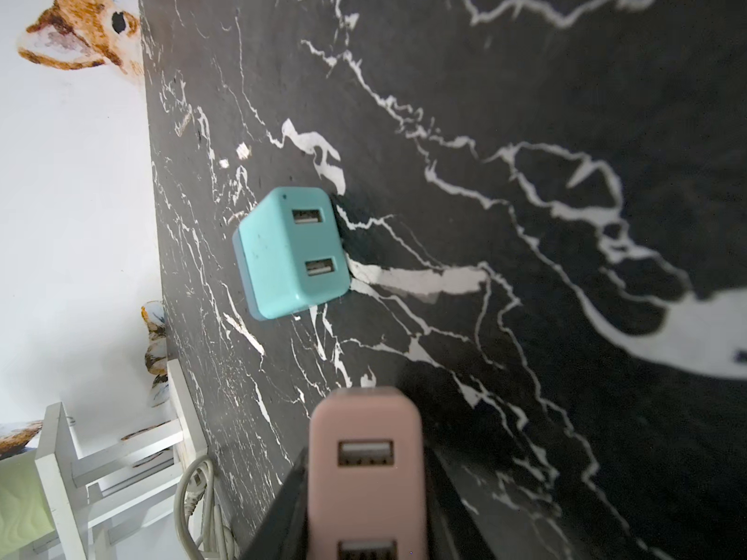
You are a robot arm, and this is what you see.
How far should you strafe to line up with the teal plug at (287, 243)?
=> Estimate: 30 millimeters to the left.
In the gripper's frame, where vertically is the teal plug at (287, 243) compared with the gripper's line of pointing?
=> Offset is 51 millimeters up.
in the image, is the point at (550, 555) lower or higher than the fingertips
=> In the image, the point at (550, 555) appears lower than the fingertips.
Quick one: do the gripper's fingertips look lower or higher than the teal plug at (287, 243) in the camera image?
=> In the camera image, the gripper's fingertips appear lower than the teal plug at (287, 243).
